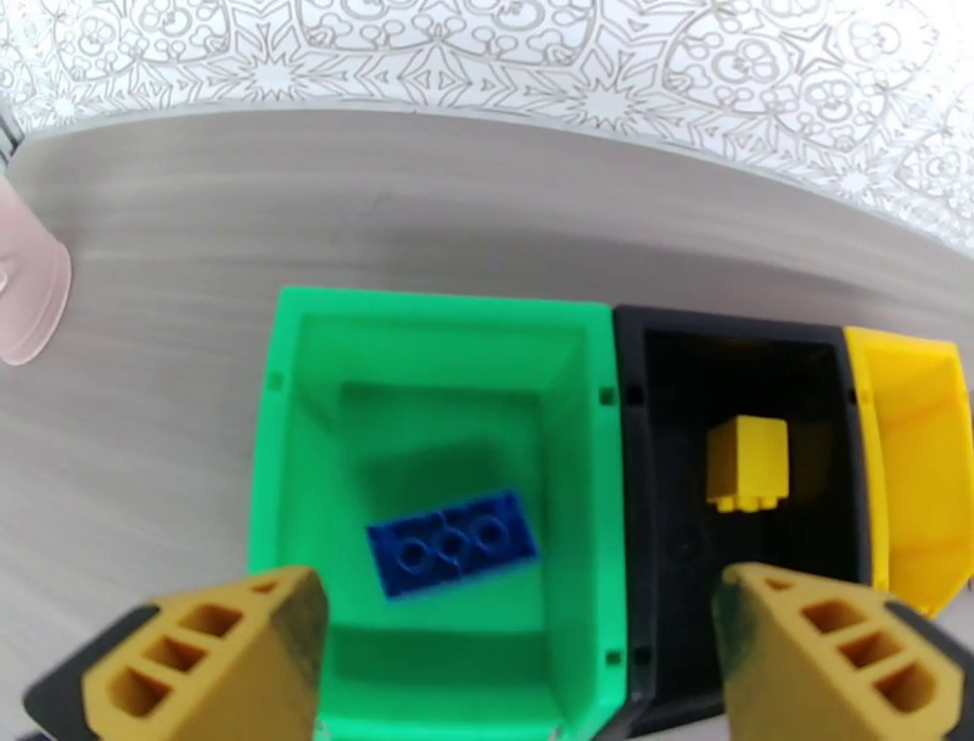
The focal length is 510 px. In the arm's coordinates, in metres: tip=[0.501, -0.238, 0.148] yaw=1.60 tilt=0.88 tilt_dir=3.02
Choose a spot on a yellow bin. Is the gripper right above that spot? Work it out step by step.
Yellow bin: at (914, 450)
Going straight down, the gripper lands at: (470, 580)
Gap right in the image ≈ 0.279 m
Gap up in the image ≈ 0.046 m
Image right, in the arm's axes = (cos(yaw), sin(yaw)) = (cos(1.60), sin(1.60)) = (-0.029, 1.000)
Image up, in the arm's axes = (-sin(yaw), cos(yaw)) = (-1.000, -0.029)
Move = gap right · image right + gap up · image up = 0.279 · (-0.029, 1.000) + 0.046 · (-1.000, -0.029) = (-0.054, 0.278) m
Goal = tip + move = (0.501, -0.238) + (-0.054, 0.278) = (0.447, 0.040) m
Distance to move = √((-0.054)² + 0.278²) = 0.283 m
Lined up (within 0.02 m)? 0.283 ≥ 0.02, so no
